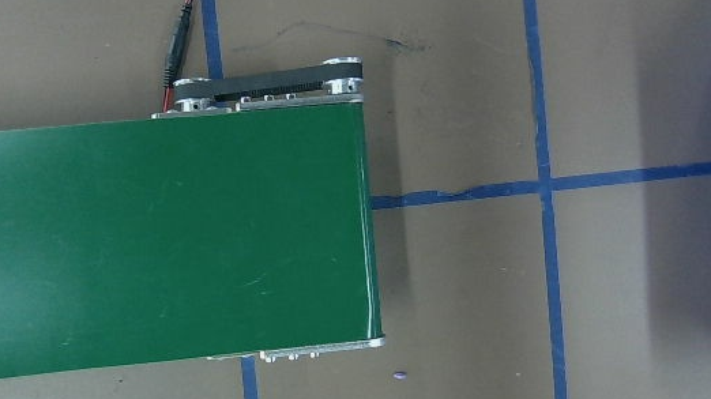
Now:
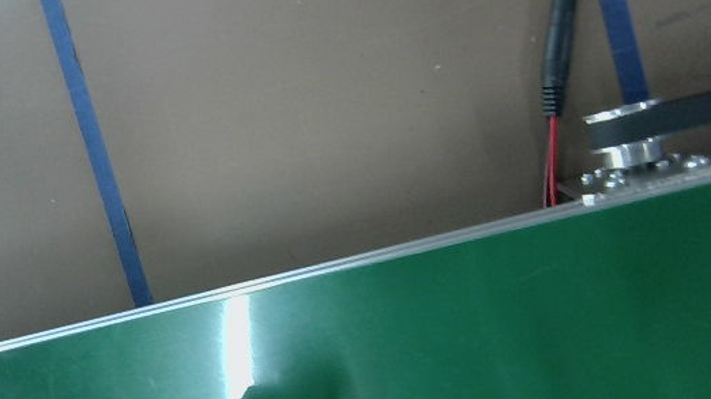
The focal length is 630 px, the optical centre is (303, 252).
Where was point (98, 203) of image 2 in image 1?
out of view
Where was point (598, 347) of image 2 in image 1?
[147, 197]
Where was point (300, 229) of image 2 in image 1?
[0, 127]
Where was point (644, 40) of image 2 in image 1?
[225, 56]
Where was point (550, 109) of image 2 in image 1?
[167, 82]
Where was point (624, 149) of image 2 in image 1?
[190, 101]
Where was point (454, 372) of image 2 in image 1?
[66, 202]
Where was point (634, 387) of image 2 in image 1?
[163, 222]
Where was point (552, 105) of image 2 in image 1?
[167, 80]
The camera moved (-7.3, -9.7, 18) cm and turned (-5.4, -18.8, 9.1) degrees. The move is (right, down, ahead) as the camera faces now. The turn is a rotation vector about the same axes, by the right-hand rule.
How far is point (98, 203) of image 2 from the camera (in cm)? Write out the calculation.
Same point in image 1: out of view, so can't triangulate
Depth by eye ≈ 31.7 cm
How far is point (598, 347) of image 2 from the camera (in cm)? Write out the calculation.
Same point in image 1: (147, 197)
Lens distortion: small
Corrected for the turn = (147, 197) rotated by (5.4, 18.8, -9.1) degrees = (344, 147)
Parallax in x = 344 - 598 = -254 px
Pixels from centre = 344 - 303 = 41 px
Depth = (focal length * move right - pixels from centre * move ahead) / parallax = (630 * (-7.3) - 41 * 18) / (-254) = (-4599 - 738) / (-254) = -5337 / (-254) = 21.0 cm
